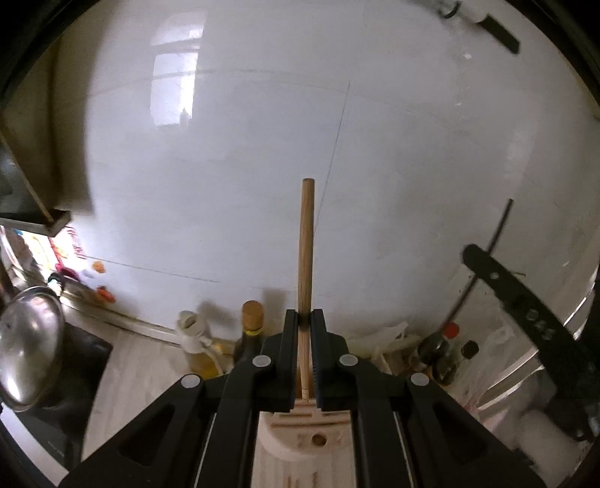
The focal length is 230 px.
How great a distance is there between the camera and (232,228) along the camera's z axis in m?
0.272

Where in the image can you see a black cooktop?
[81, 360]

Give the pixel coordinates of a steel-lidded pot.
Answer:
(30, 357)

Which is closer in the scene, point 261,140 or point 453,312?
point 261,140

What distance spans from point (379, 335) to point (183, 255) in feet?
1.187

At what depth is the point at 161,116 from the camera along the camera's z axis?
0.178 m

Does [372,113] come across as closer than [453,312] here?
Yes

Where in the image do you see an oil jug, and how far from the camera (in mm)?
[197, 345], 325 mm

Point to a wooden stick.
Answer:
(306, 248)

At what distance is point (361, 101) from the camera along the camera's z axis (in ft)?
0.562

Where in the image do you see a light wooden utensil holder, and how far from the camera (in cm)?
(311, 439), 20.7 cm

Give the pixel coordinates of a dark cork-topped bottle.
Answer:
[249, 330]

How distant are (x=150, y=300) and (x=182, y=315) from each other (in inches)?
4.35

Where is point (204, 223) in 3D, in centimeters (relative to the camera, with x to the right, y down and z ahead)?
(-11.3, -3.9, 26.7)

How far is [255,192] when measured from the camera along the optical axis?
0.240 meters

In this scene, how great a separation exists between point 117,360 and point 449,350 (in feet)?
2.260

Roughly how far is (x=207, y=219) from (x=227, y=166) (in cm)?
7.6

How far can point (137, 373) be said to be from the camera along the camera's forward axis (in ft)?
1.183

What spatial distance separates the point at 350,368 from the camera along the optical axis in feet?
0.232

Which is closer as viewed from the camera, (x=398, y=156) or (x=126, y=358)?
(x=398, y=156)

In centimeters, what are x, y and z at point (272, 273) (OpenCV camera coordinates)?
(-3.3, 2.7, 31.6)

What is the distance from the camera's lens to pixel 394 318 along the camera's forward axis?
1.205ft

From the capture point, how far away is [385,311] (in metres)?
0.356
